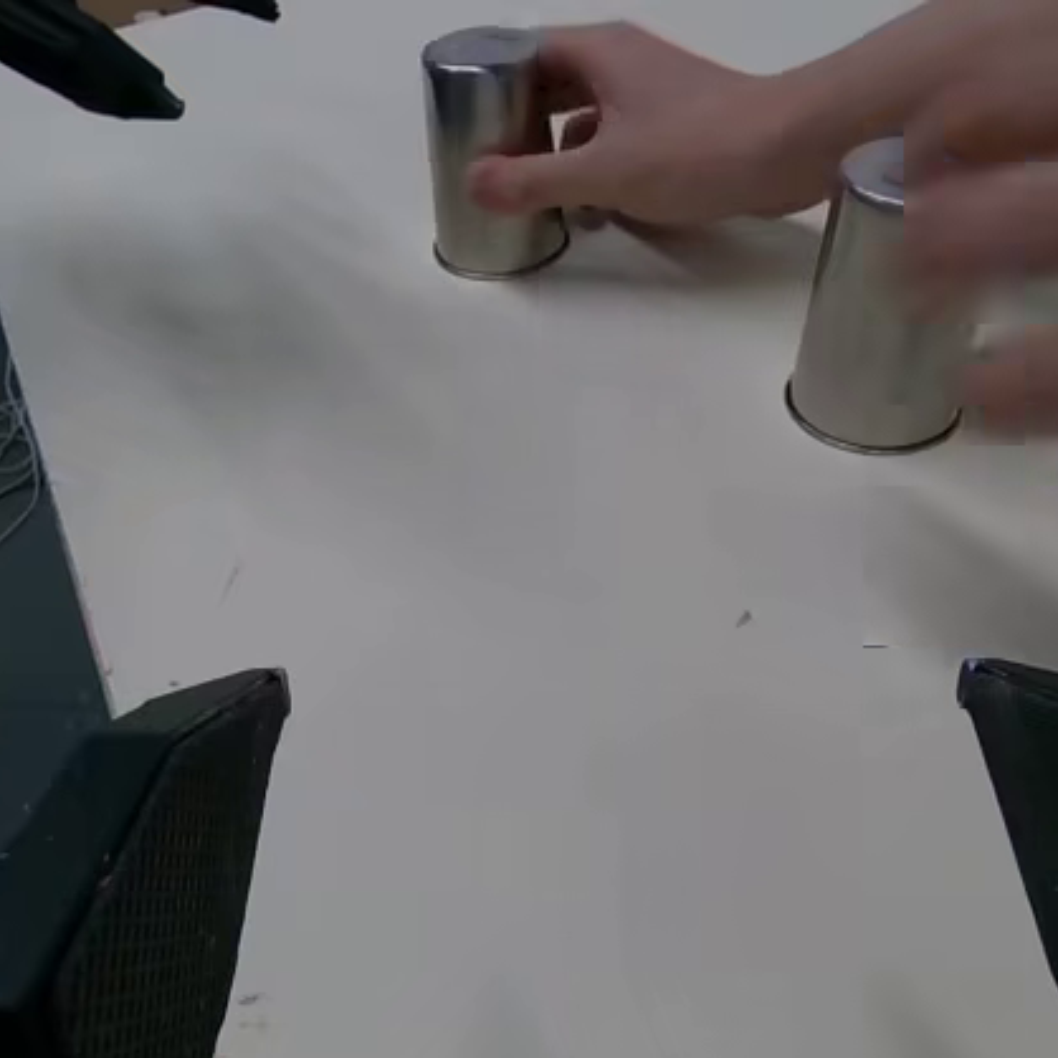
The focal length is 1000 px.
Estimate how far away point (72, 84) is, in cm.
29.0
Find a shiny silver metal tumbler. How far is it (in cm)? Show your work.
Pixel: (479, 69)
Edges: (431, 157), (550, 148)
Size in pixels = sqrt((550 - 431)^2 + (157 - 148)^2) = 119 px
Actual size: about 4.5 cm
Distance = focal length * actual size / size in pixels = 1000 * 4.5 / 119 = 37.8 cm
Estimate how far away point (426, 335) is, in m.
0.375
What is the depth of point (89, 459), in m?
0.340
